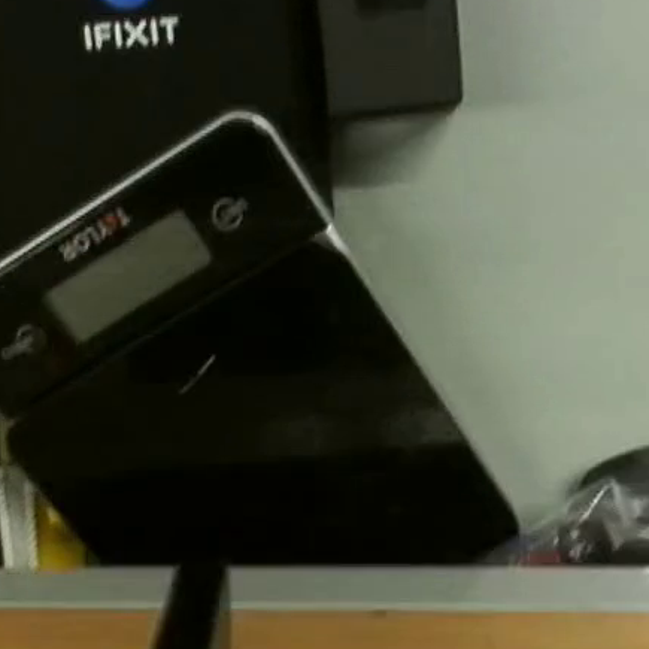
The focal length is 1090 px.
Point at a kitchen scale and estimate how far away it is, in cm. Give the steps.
Position in the image: (185, 355)
Edge pixels: (65, 517), (384, 316)
Apparent span = √((384 − 65)² + (517 − 316)²) = 377 px
Real span ≈ 14.3 cm
Depth = focal length × real span / apparent span = 1090 × 14.3 / 377 = 41.3 cm
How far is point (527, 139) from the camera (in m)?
0.407
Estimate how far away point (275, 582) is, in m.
0.359
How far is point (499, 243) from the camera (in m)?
0.419
